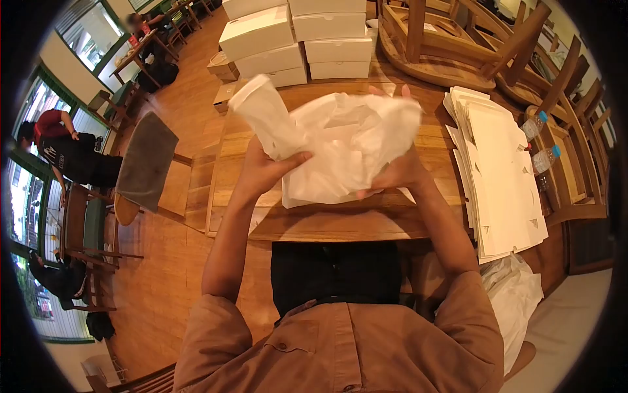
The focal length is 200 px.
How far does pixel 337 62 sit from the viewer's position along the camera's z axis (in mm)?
440

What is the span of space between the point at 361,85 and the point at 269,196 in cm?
40.2

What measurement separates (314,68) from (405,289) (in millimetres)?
746

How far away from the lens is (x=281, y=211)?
0.407 metres

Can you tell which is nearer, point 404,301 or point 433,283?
point 433,283

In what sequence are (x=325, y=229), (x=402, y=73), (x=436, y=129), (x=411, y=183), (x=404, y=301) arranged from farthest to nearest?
(x=404, y=301), (x=402, y=73), (x=436, y=129), (x=325, y=229), (x=411, y=183)

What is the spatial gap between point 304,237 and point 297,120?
22.1 cm

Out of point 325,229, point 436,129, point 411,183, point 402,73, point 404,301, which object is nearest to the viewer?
point 411,183

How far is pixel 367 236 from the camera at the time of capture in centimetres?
37.4

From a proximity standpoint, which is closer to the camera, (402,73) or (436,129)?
(436,129)

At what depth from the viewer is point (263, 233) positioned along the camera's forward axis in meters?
0.397

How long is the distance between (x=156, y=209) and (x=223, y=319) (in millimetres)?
654

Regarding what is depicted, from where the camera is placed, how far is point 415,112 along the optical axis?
143 millimetres

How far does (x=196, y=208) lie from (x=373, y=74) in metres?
0.877

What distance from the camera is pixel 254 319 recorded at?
1.077 metres

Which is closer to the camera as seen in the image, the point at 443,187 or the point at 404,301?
the point at 443,187

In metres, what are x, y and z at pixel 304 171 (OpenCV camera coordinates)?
(-0.016, -0.037, 0.326)

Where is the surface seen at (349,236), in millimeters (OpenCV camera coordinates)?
(67, 81, 377)

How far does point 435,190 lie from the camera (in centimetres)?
29.9

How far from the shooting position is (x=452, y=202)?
370 millimetres

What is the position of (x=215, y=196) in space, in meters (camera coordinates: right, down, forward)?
(-0.237, 0.006, 0.439)

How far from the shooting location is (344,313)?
326mm

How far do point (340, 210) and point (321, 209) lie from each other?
38 millimetres
